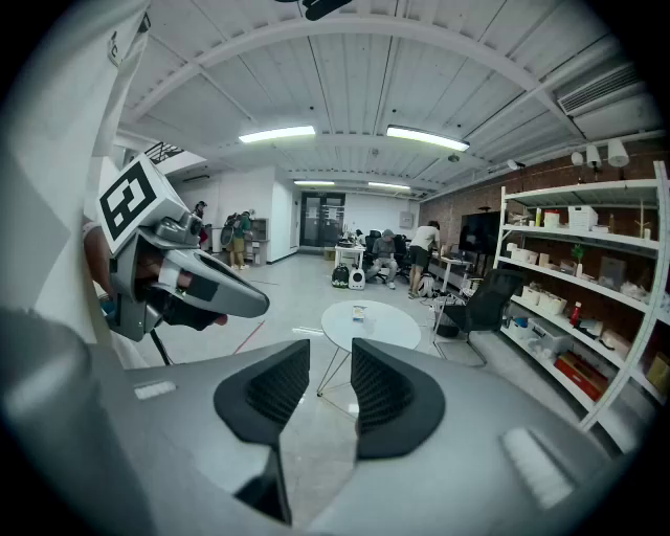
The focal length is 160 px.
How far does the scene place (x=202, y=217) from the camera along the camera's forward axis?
12.141 feet

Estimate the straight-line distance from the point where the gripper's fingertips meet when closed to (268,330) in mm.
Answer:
1739

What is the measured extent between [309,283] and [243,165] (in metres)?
3.71

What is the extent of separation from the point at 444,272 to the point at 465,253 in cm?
78.4

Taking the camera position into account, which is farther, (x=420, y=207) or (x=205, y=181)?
(x=420, y=207)

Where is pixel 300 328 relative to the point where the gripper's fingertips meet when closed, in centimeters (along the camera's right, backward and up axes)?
(-35.2, -156.9, -66.5)

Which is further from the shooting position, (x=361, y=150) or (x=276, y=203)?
(x=276, y=203)

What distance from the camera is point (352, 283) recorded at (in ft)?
9.51

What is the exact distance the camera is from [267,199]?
3.89 meters

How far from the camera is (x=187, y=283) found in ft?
0.30

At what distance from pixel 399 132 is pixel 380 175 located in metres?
2.67

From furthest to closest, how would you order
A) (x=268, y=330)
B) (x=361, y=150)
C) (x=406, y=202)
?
1. (x=406, y=202)
2. (x=361, y=150)
3. (x=268, y=330)

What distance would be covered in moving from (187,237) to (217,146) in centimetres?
404.3

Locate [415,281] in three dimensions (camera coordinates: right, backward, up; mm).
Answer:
(1522, -2757, -325)

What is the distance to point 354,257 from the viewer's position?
350.8cm

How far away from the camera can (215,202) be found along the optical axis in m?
3.91

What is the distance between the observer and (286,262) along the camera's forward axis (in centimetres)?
458.2

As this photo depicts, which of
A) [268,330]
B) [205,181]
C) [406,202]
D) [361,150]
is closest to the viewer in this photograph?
[268,330]

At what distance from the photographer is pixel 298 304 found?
7.291 feet

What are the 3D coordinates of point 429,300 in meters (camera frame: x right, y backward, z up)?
(1.734, -2.565, -0.673)

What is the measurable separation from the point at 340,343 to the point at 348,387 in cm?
72.3

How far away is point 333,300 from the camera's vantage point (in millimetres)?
2411

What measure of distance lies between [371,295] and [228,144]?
4150mm

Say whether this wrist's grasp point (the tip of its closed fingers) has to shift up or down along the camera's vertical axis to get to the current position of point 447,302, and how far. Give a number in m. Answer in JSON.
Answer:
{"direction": "down", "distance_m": 0.388}

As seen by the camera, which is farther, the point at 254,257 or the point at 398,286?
the point at 254,257

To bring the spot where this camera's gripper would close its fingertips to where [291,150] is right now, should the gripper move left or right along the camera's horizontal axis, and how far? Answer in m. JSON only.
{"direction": "left", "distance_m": 0.893}

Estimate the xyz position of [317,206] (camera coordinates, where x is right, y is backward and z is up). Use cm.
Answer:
(-56.5, -557.6, 207.0)
